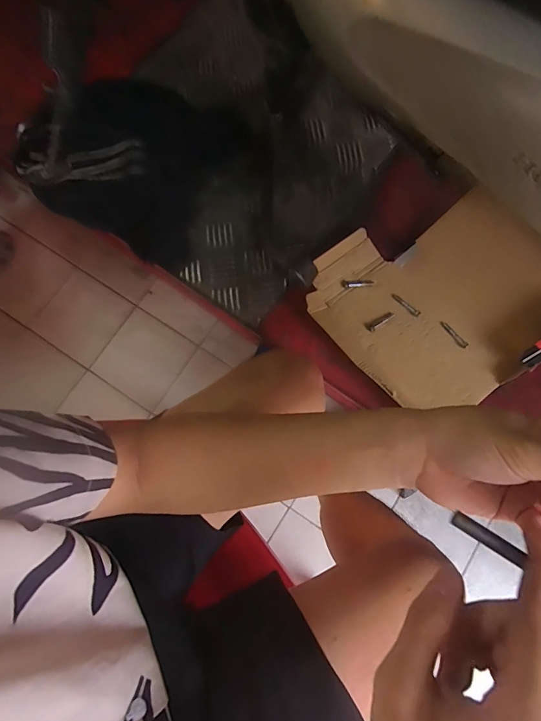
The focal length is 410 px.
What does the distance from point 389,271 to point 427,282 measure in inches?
2.05

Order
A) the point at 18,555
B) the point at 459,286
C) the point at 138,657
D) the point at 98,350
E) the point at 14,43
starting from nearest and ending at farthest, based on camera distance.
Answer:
the point at 18,555
the point at 138,657
the point at 459,286
the point at 14,43
the point at 98,350

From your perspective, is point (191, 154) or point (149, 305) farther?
point (149, 305)

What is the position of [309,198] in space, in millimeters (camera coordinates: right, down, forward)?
(55, -230, 574)

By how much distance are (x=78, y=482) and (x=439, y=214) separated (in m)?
0.505

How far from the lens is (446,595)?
188mm

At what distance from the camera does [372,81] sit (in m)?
0.336

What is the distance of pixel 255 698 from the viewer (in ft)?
1.272

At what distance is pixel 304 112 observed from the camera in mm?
577

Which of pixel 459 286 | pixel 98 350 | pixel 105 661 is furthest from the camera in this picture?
pixel 98 350

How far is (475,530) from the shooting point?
0.627ft

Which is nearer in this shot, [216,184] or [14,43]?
[216,184]

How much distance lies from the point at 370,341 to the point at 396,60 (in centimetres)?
30.0

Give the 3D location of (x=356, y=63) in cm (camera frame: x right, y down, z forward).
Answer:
(6.9, -23.9, 32.5)

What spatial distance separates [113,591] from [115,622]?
0.070ft

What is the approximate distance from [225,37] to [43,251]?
26.31 inches

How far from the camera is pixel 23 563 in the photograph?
0.238m

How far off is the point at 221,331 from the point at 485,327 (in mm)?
634

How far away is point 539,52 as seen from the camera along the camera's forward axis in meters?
0.235

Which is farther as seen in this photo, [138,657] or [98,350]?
[98,350]

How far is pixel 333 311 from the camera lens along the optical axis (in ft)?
1.722

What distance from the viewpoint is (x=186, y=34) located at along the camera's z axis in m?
0.622

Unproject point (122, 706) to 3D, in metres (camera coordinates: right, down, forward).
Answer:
(-0.099, 0.231, 0.273)
